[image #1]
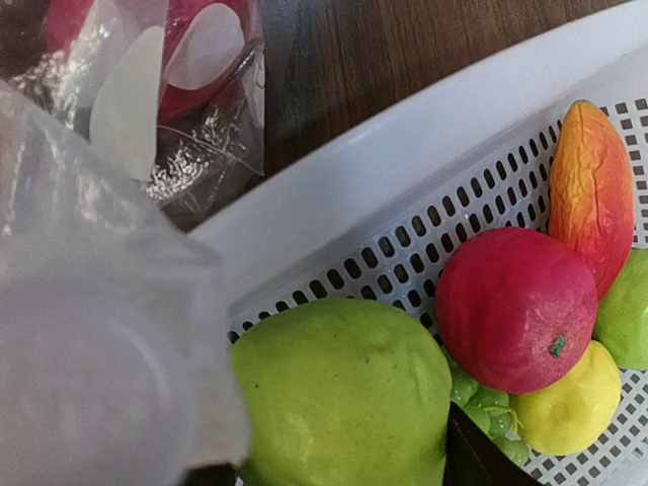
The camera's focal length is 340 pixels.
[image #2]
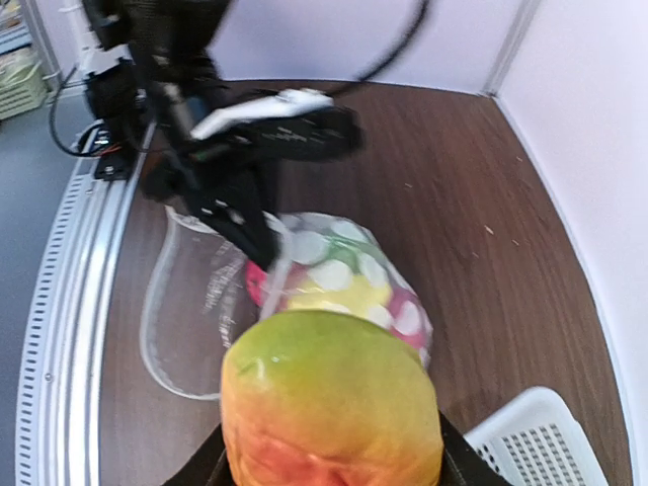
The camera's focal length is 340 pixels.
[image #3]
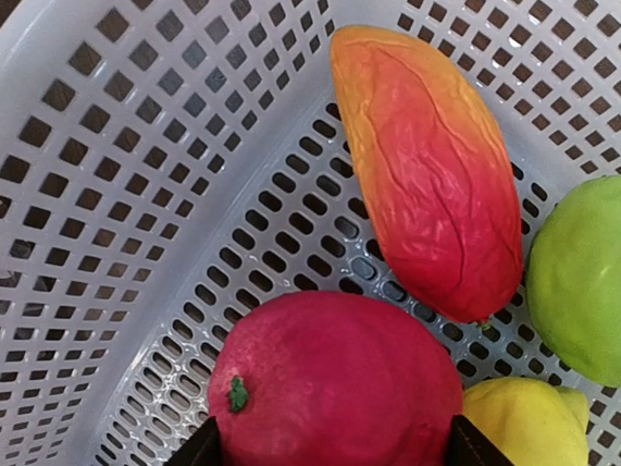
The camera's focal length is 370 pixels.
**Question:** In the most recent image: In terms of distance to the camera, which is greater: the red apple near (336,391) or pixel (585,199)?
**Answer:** pixel (585,199)

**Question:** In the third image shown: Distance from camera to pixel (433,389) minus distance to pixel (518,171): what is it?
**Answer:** approx. -66 mm

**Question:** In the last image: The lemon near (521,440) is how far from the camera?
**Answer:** approx. 86 mm

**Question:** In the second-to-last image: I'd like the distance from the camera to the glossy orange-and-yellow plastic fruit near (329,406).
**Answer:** approx. 62 mm

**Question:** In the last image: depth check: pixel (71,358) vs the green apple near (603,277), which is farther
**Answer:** pixel (71,358)

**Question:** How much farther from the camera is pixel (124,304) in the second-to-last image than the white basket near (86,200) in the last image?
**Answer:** 271 mm

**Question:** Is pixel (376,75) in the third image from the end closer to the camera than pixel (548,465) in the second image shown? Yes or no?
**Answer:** yes

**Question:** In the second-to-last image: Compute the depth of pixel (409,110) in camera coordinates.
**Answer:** approx. 610 mm

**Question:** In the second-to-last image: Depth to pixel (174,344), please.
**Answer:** approx. 348 mm

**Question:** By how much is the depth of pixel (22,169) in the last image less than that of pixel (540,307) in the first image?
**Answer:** 39 mm

